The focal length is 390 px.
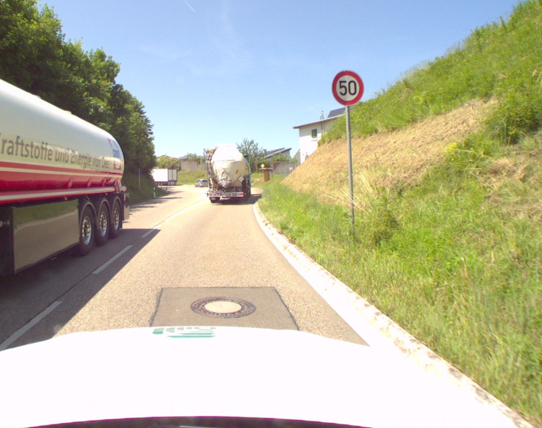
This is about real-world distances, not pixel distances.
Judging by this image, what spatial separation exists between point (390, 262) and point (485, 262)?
99 centimetres

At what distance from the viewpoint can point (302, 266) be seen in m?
6.80

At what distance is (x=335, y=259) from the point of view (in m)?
6.12

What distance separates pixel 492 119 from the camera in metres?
7.85

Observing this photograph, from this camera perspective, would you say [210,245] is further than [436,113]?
No

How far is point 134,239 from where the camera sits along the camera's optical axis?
9.96m

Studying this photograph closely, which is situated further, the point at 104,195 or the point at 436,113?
the point at 436,113

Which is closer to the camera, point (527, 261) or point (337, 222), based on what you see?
point (527, 261)

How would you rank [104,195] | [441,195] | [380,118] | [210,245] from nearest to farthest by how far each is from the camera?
[441,195] < [210,245] < [104,195] < [380,118]

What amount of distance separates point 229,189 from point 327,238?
17078 millimetres

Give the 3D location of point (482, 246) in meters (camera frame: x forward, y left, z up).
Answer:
(5.00, -2.20, -0.32)

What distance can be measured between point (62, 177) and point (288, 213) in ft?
28.4

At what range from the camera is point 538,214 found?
497 cm

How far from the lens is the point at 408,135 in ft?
45.1

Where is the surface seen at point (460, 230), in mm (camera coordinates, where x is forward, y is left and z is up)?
(5721, -2291, -179)

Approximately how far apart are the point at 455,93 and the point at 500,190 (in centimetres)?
816

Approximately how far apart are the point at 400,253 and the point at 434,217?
1130 millimetres

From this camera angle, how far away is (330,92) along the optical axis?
6.84 metres

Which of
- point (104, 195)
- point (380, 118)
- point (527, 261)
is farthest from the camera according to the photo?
point (380, 118)

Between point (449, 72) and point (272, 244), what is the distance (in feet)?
38.5

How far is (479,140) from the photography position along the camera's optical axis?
24.6 feet

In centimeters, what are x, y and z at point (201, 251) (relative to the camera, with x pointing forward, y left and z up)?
(841, 155, -79)

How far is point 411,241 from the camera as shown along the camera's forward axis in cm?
608
